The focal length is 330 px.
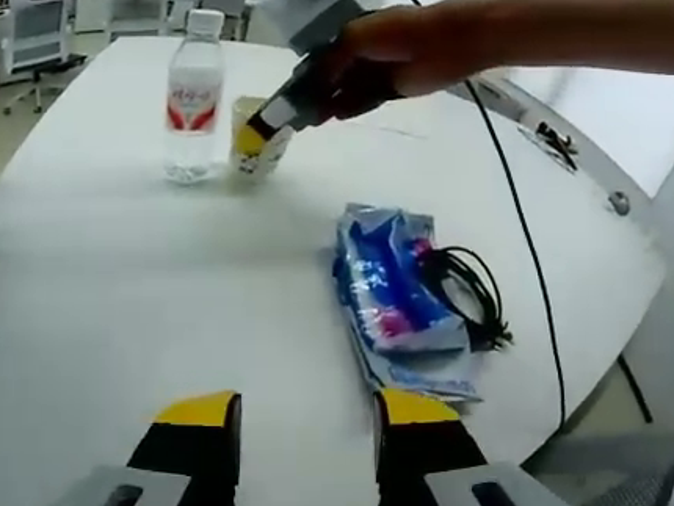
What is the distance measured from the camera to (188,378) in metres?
0.190

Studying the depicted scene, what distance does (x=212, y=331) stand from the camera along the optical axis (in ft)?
0.722

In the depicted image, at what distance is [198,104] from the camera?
25.9cm

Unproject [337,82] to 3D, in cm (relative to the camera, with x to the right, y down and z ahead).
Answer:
(0.3, -13.3, 23.5)

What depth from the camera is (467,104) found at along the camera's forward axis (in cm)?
125.5

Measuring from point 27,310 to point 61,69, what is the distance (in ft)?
10.471

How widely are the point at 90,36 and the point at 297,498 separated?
535.5 centimetres

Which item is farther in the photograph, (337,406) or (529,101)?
(529,101)

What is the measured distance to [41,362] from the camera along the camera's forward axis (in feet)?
0.484

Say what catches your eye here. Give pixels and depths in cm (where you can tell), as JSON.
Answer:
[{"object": "coiled black cable", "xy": [472, 290]}, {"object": "white round table", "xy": [108, 298], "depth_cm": 20.3}, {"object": "small paper cup", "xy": [260, 144], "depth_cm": 28.7}, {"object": "clear water bottle", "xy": [195, 94]}]

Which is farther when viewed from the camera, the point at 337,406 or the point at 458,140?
the point at 458,140

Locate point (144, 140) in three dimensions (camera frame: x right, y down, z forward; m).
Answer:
(-0.241, -0.144, 0.352)

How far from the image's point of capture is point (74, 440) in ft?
0.419

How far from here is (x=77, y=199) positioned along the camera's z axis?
25.1 cm

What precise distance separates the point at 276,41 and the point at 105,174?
10.346ft

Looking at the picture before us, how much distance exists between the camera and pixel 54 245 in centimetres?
20.9

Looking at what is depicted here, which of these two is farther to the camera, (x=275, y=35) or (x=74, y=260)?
(x=275, y=35)

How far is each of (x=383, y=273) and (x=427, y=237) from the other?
0.310ft
